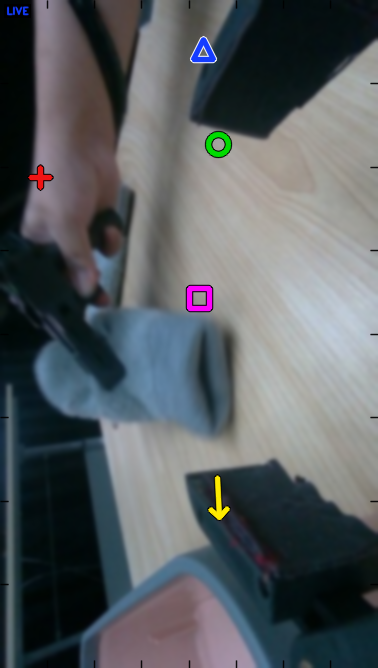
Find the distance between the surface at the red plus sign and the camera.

Roughly 25.0 centimeters.

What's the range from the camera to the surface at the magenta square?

It's 27.3 centimeters away.

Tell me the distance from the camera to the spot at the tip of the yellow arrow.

Looks like 6.9 centimeters.

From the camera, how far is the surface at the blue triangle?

It's roughly 26.2 centimeters from the lens.

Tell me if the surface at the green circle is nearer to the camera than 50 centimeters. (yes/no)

Yes

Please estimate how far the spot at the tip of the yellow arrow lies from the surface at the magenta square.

Looks like 21.4 centimeters.

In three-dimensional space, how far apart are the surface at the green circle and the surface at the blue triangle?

About 8.5 centimeters.

